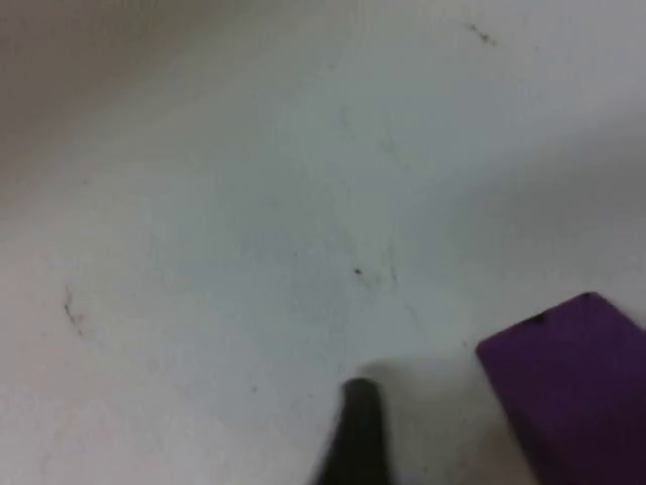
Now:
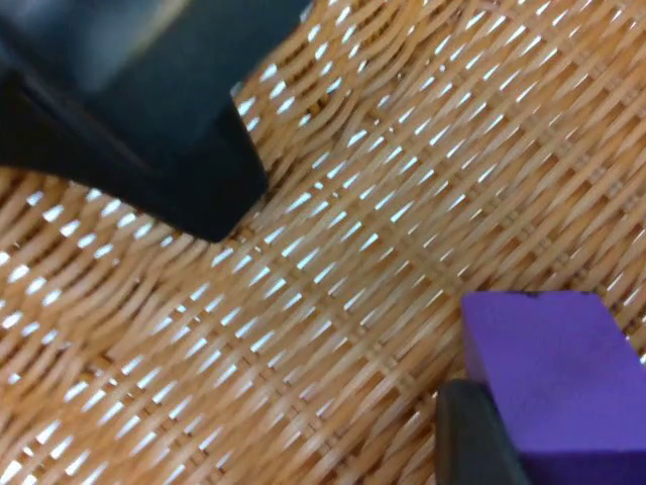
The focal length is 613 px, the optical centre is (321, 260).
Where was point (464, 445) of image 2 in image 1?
on the gripper
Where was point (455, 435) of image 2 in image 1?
on the gripper
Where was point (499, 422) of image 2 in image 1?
on the gripper
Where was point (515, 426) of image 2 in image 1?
moved
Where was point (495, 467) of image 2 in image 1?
on the gripper
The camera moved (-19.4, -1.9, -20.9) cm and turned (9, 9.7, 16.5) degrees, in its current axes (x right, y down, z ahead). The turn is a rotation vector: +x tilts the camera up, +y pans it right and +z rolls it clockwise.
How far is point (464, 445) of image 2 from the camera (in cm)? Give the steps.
Match in image 1: it moves with the camera, so can't triangulate
Depth by eye ≈ 8.9 cm
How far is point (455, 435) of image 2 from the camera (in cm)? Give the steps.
Match in image 1: it moves with the camera, so can't triangulate
Depth by eye ≈ 9.2 cm
